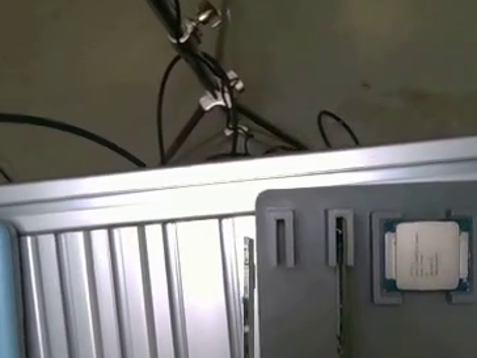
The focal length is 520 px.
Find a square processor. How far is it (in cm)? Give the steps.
Location: (426, 252)
Opposite edges: (384, 255), (469, 255)
Apparent span = 469 - 384 = 85 px
True span: about 5.1 cm
Distance = focal length * true span / apparent span = 520 * 5.1 / 85 = 31.2 cm
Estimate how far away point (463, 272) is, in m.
0.31
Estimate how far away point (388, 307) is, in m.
0.33
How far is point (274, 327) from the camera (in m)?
0.34
